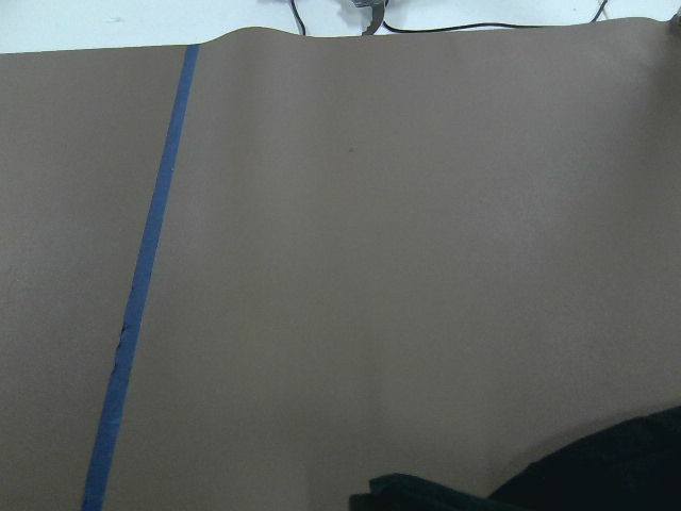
- pixel [646, 430] vs pixel [547, 217] farther: pixel [547, 217]
- measured depth of pixel [113, 361]: 25.8 centimetres
- pixel [646, 430] ↔ pixel [345, 179] distance: 20.7 centimetres
